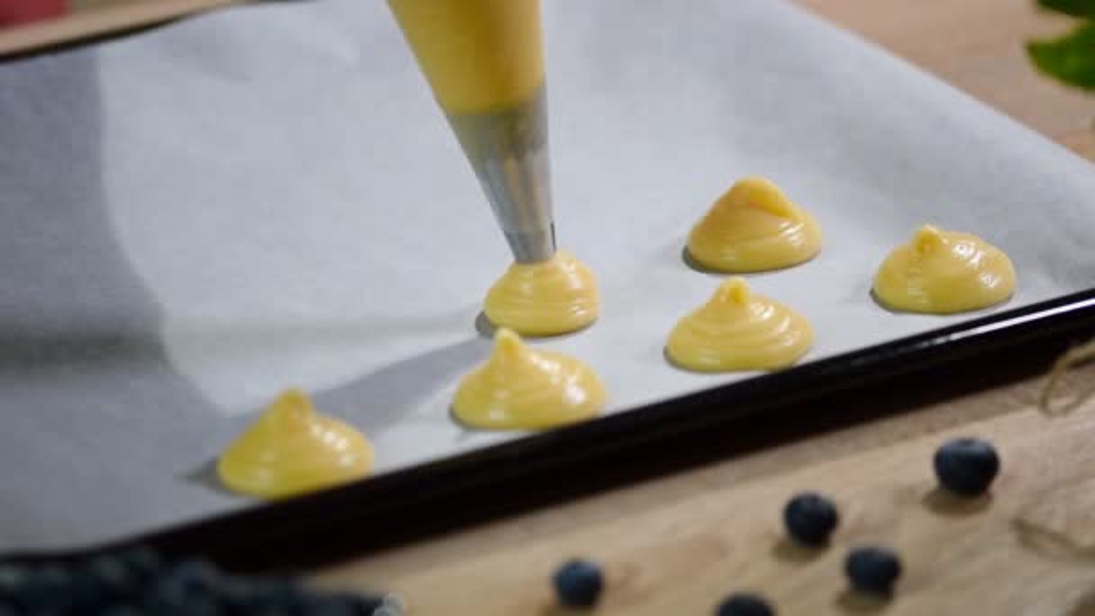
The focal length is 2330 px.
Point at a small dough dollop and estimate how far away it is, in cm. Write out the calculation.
Position in the image: (294, 451)
Endpoints: (218, 462), (368, 442)
Size in pixels = sqrt((368 - 218)^2 + (462 - 442)^2) = 151 px
Real size ≈ 3.6 cm
Depth = focal length * real size / size in pixels = 2330 * 3.6 / 151 = 55.5 cm
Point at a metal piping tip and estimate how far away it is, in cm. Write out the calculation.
Position in the image: (514, 172)
Endpoints: (497, 110), (535, 262)
Size in pixels = sqrt((535 - 497)^2 + (262 - 110)^2) = 157 px
Real size ≈ 4.3 cm
Depth = focal length * real size / size in pixels = 2330 * 4.3 / 157 = 63.8 cm
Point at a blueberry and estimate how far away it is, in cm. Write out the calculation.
Position in the image: (966, 465)
Endpoints: (935, 467), (998, 465)
Size in pixels = sqrt((998 - 935)^2 + (467 - 465)^2) = 63 px
Real size ≈ 1.4 cm
Depth = focal length * real size / size in pixels = 2330 * 1.4 / 63 = 51.8 cm
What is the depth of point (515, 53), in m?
0.609
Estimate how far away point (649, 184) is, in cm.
74.8
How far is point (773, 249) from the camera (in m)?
0.670
